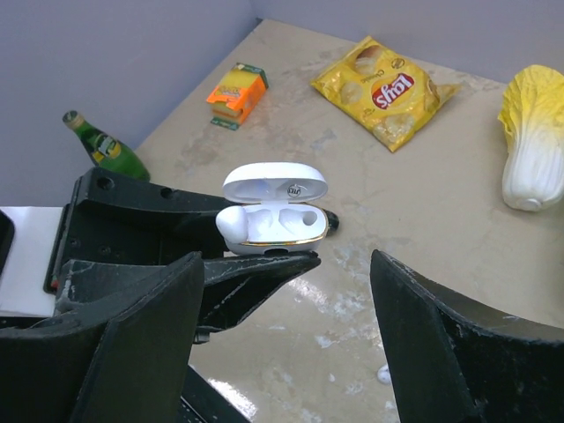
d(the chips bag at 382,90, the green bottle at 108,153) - 19.7 inches
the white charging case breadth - 1.9 inches
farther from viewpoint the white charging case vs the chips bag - The chips bag
